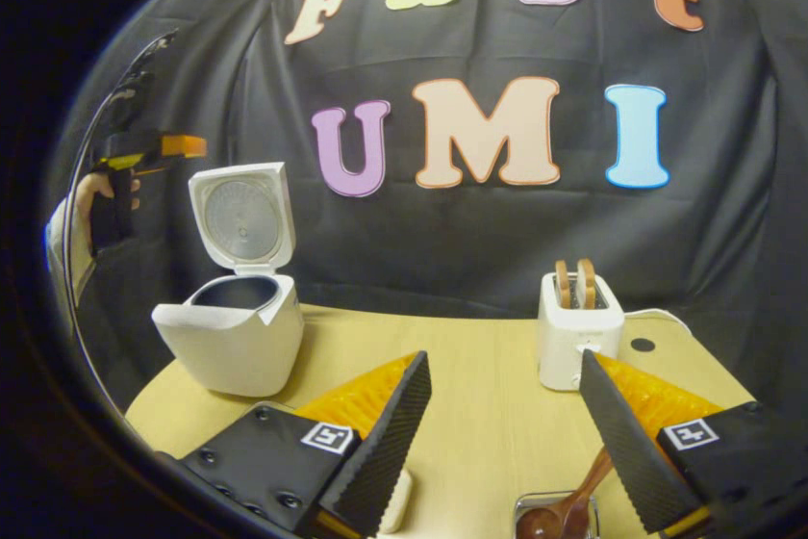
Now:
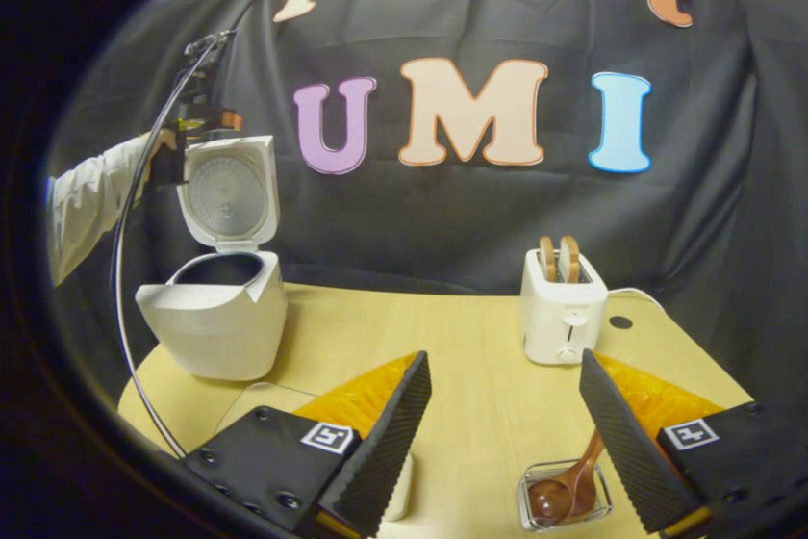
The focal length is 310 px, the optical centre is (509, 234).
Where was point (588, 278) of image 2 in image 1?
[604, 303]
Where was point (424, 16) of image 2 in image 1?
[432, 36]
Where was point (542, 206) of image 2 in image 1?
[562, 224]
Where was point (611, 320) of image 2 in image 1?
[632, 343]
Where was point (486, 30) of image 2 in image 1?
[494, 47]
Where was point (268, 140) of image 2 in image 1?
[280, 166]
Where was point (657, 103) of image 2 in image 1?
[673, 114]
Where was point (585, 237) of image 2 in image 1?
[606, 255]
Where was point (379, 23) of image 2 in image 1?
[388, 44]
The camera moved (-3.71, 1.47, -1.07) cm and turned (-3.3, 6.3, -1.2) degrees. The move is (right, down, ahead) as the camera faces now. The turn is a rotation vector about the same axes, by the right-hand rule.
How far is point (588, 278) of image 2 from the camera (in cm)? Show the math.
Match in image 1: (604, 303)
Lens distortion: too large to triangulate
Estimated depth ≈ 53.7 cm
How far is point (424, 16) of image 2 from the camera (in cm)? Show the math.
Match in image 1: (432, 36)
Lens distortion: too large to triangulate
Estimated depth ≈ 60.1 cm
